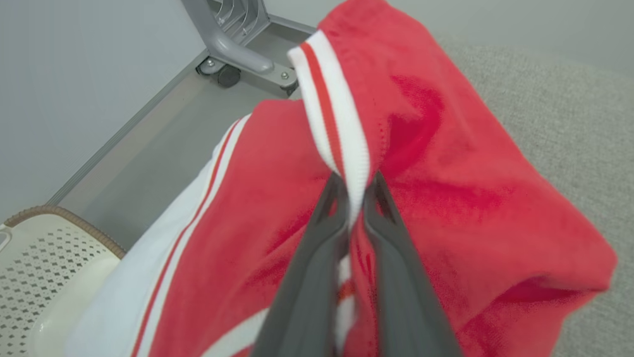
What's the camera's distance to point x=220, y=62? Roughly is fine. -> 70 centimeters
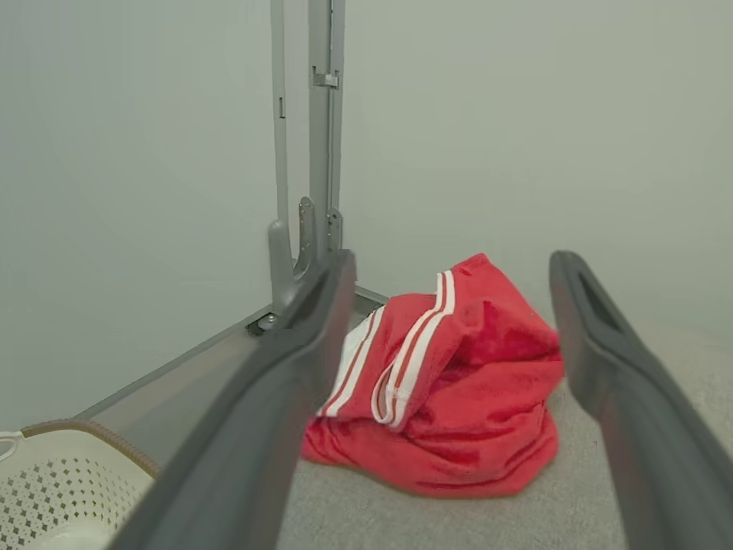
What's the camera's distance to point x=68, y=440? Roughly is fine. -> 63 centimeters
